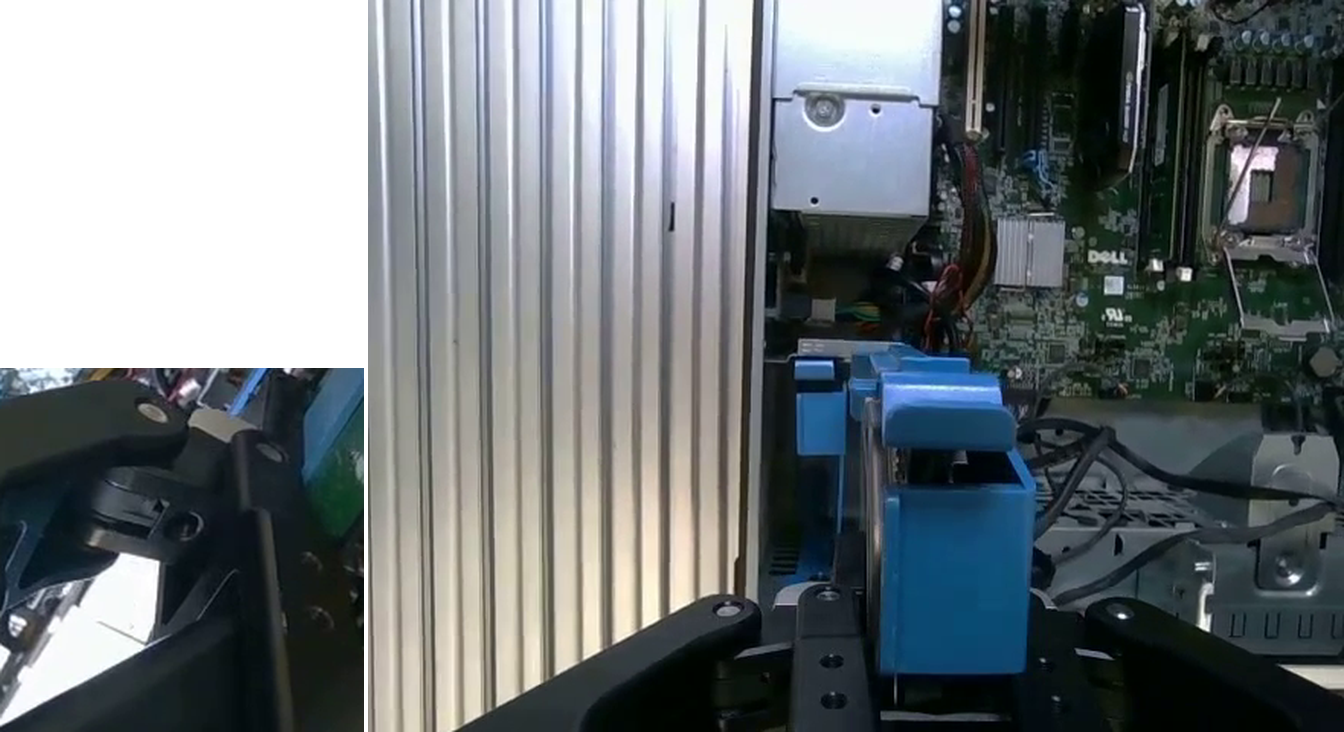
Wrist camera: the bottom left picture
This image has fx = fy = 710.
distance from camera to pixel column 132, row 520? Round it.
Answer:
Somewhere near 4in.
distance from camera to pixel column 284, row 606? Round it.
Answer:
Somewhere near 3in.
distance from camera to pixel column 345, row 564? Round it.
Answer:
Somewhere near 4in.
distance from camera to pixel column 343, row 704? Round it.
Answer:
Somewhere near 3in.
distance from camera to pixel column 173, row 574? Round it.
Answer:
Somewhere near 4in.
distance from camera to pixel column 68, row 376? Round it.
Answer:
Somewhere near 16in.
